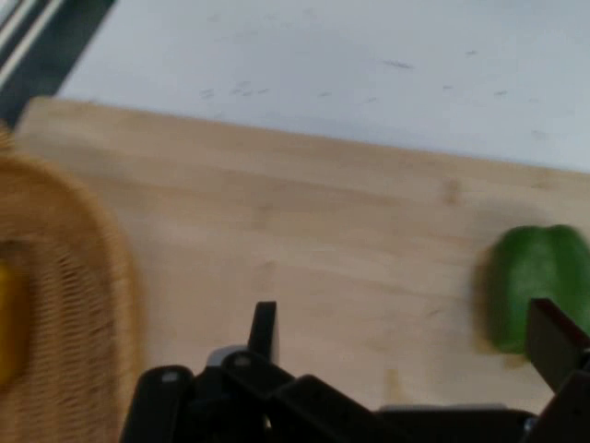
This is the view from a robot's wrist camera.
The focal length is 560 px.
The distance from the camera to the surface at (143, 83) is 20.8 inches.
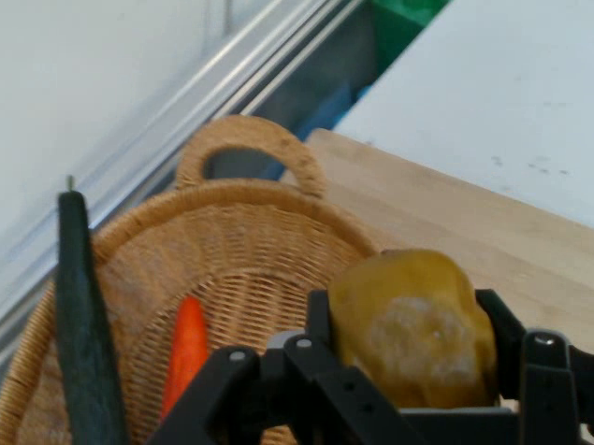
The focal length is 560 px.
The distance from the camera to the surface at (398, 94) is 21.0 inches.
